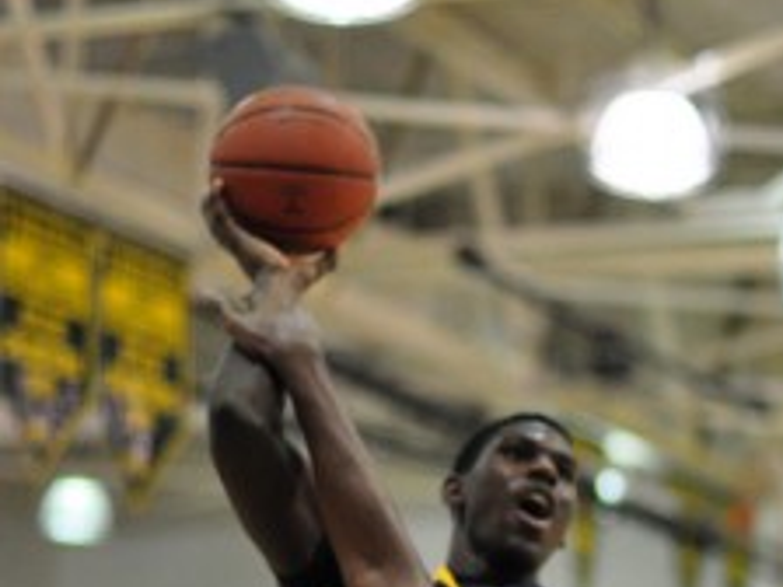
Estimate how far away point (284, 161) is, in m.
4.266
